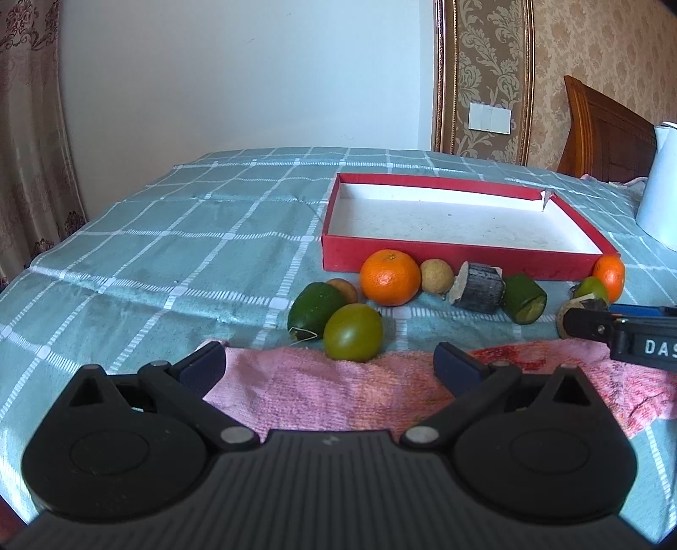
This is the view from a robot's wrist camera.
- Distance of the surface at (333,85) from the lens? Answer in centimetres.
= 84.3
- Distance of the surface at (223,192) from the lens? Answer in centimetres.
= 45.4
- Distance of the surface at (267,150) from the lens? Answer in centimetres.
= 72.3
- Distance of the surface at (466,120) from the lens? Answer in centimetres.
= 85.4
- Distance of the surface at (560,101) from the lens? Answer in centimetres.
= 87.7
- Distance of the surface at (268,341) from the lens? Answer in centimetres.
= 19.8
